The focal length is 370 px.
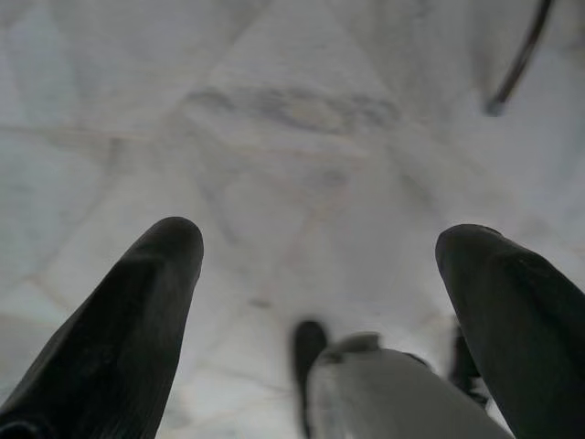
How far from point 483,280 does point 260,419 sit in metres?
0.63

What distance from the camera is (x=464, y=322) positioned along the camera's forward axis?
0.297ft

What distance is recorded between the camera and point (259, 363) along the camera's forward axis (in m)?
0.62

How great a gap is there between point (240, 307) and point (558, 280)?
595mm

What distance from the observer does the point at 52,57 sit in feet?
2.62

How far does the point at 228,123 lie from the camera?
663 millimetres

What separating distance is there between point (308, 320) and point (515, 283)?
58.5 centimetres

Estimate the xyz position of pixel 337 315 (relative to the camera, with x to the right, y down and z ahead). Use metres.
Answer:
(0.073, 0.165, 0.636)

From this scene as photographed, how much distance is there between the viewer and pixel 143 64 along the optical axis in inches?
28.93

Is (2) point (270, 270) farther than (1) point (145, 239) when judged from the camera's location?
Yes

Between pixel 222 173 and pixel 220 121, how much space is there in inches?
3.81

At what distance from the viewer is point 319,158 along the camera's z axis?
0.66 m

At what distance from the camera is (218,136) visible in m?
0.66

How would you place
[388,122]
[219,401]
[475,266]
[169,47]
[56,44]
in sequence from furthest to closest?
[56,44]
[169,47]
[388,122]
[219,401]
[475,266]

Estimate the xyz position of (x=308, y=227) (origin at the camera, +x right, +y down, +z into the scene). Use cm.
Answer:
(2.3, 1.4, 64.6)

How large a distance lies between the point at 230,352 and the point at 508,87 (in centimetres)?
68.7

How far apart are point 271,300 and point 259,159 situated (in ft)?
0.80

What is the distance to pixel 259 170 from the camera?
25.64 inches

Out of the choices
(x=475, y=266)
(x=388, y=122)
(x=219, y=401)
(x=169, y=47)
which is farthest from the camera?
(x=169, y=47)

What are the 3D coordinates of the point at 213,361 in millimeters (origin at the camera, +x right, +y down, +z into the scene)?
(-136, 238, 619)

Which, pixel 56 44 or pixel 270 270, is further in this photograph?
pixel 56 44

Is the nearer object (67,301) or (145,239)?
(145,239)

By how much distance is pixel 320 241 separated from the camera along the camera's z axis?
64.5 cm
